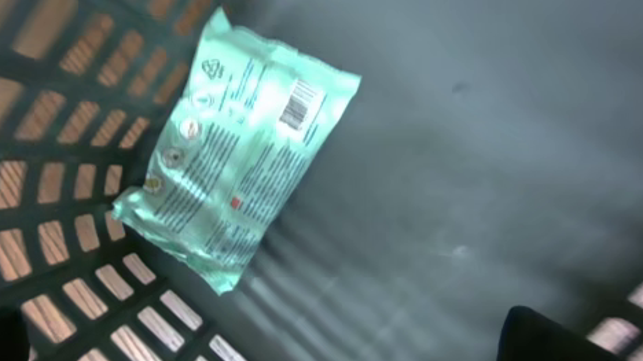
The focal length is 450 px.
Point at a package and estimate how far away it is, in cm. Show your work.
Position in the image: (264, 99)
Edge pixels: (162, 248), (288, 47)
Apparent size = √((288 - 162)² + (248 - 47)²) = 237 px
Physical size ≈ 12.6 cm
Depth = focal length × physical size / apparent size = 450 × 12.6 / 237 = 23.9 cm
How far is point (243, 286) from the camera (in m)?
0.25
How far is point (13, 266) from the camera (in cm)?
19.9
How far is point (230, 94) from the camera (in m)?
0.23
